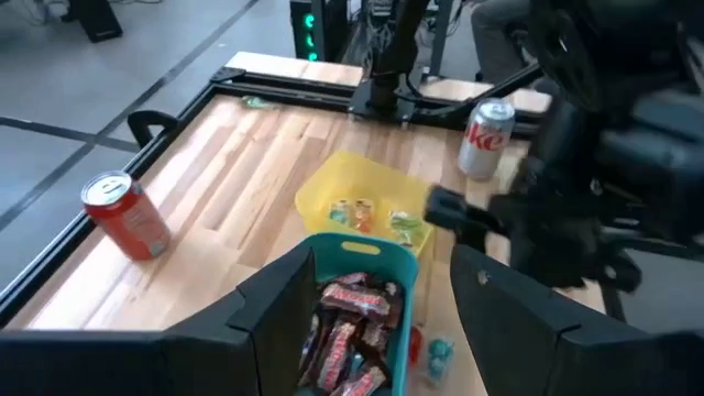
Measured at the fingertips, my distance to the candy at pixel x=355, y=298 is 31.1 centimetres.
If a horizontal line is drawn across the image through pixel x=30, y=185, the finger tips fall below it.
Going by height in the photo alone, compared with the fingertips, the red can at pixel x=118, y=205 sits higher.
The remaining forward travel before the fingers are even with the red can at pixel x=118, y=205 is 29.3 centimetres.
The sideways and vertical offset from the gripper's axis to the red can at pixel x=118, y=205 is 29.0 centimetres to the left and 9.2 centimetres down.
